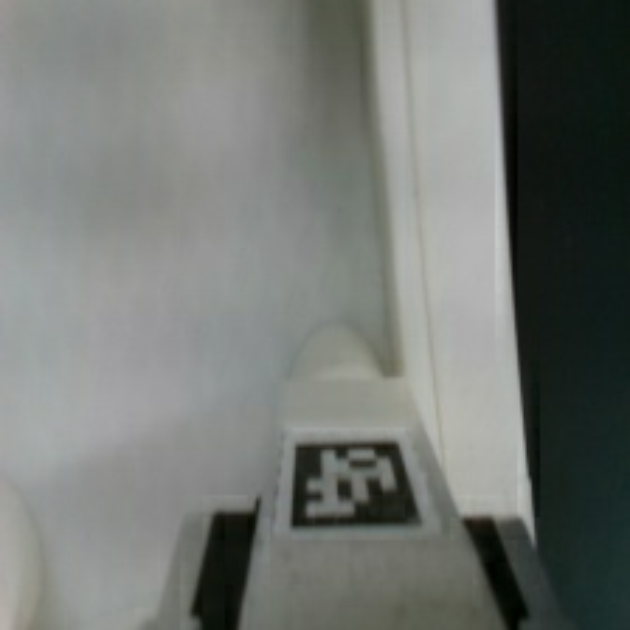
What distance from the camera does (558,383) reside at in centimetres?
14.0

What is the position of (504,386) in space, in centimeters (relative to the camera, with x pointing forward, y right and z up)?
(11.2, 4.7, -1.1)

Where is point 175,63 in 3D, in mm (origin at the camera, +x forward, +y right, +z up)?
(130, -42, 41)

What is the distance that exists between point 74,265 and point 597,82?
16.0 centimetres

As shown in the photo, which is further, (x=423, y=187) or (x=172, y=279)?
(x=172, y=279)

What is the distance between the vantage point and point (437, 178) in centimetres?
10.7

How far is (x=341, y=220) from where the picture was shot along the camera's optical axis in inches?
5.31

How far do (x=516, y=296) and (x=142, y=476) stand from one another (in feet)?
0.401

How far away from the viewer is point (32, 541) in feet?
0.469

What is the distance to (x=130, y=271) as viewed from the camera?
0.447 ft

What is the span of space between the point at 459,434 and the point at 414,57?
54mm

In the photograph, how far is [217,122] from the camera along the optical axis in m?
0.132

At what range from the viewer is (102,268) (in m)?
0.136

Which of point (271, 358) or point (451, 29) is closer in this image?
point (451, 29)

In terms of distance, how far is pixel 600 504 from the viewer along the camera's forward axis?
145 mm

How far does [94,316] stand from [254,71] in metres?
0.065

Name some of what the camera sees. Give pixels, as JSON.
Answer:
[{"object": "black-and-white tag", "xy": [352, 482]}]
